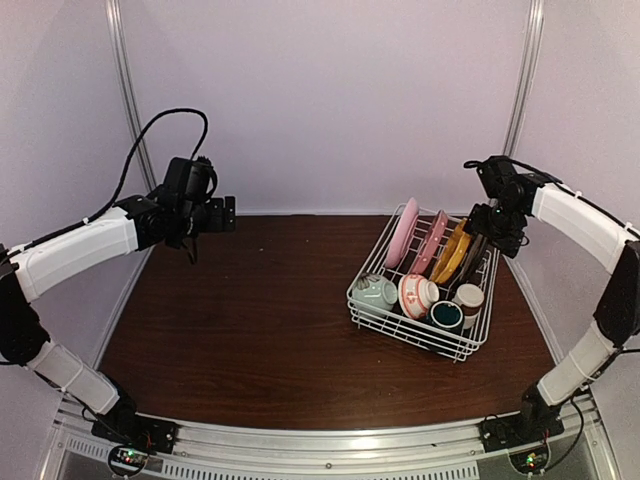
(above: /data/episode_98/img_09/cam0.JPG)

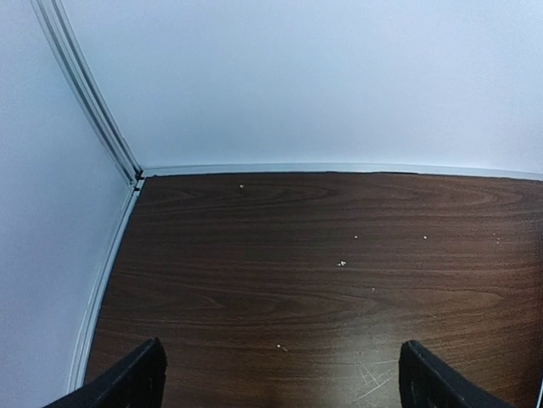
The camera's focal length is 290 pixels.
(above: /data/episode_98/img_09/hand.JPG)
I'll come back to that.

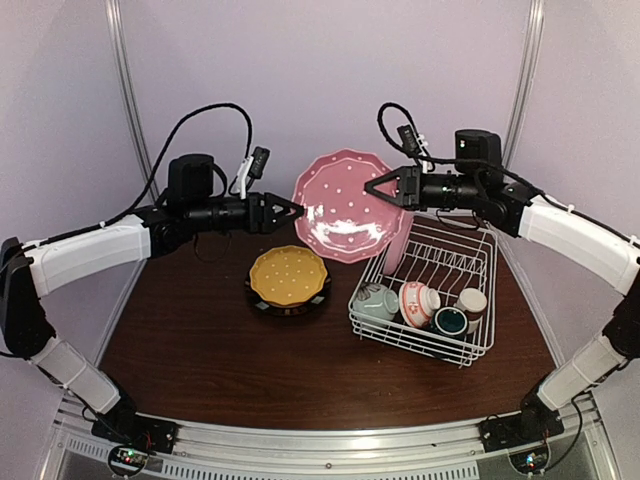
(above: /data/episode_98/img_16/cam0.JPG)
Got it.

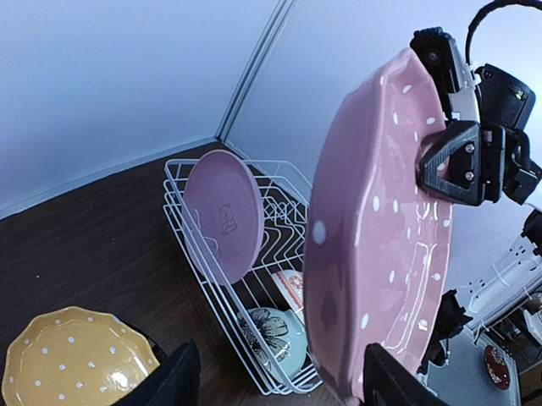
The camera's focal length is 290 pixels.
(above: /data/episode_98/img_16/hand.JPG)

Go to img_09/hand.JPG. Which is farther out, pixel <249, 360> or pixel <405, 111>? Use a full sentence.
Of pixel <249, 360> and pixel <405, 111>, the one sitting further away is pixel <405, 111>.
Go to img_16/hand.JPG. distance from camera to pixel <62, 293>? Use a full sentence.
The camera sees pixel <62, 293> at a depth of 12.2 inches.
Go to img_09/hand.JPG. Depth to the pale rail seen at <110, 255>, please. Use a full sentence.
The depth at the pale rail seen at <110, 255> is 16.5 inches.
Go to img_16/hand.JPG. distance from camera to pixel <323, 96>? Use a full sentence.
Pixel <323, 96> appears at a camera distance of 27.5 inches.
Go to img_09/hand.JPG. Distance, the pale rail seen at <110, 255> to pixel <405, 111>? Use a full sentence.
From the pale rail seen at <110, 255> to pixel <405, 111> it is 21.2 inches.
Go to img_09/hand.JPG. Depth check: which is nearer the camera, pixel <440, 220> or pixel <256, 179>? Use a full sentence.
In the depth comparison of pixel <440, 220> and pixel <256, 179>, the closer one is pixel <440, 220>.
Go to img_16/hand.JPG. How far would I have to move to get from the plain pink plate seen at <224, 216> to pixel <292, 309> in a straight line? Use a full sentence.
Taking depth into account, the plain pink plate seen at <224, 216> and pixel <292, 309> are 6.7 inches apart.
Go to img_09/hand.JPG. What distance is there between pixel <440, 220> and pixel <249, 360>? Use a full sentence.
Pixel <249, 360> lies at a distance from pixel <440, 220> of about 14.0 inches.
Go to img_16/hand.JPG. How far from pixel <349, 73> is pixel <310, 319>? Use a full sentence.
In the real scene, pixel <310, 319> and pixel <349, 73> are separated by 27.6 inches, point to point.
